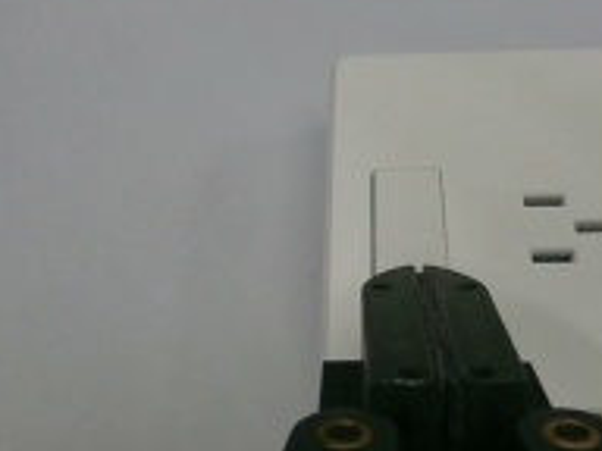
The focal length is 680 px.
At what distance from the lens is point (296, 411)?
136 mm

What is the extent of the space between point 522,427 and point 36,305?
0.398ft

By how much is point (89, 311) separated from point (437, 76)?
9.3 cm

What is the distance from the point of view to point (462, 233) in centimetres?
12.7

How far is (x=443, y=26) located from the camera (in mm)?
195

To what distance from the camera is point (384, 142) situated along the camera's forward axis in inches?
5.59

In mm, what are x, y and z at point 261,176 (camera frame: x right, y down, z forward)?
(-9, -12, 172)

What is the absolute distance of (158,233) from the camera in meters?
0.165

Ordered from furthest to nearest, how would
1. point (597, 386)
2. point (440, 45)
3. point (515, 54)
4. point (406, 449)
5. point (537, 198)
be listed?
point (440, 45)
point (515, 54)
point (537, 198)
point (597, 386)
point (406, 449)

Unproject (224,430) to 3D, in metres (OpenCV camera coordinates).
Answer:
(-0.015, 0.041, 0.136)

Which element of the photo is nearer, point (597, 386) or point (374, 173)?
point (597, 386)

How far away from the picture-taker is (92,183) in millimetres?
176

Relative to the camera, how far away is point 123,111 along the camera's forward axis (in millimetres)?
190

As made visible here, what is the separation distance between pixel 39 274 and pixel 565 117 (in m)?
0.123

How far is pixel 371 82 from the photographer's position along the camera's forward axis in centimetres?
15.2

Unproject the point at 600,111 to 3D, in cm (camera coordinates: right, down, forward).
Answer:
(6.3, -2.4, 14.0)

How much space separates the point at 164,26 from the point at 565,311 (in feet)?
0.476

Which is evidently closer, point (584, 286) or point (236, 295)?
point (584, 286)

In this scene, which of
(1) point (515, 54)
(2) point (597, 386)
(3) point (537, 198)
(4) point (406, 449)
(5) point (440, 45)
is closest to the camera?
(4) point (406, 449)

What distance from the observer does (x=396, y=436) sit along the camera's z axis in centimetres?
6.9

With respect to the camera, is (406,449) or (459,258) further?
(459,258)

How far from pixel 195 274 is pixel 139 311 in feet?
0.049

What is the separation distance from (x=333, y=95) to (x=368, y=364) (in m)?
0.086
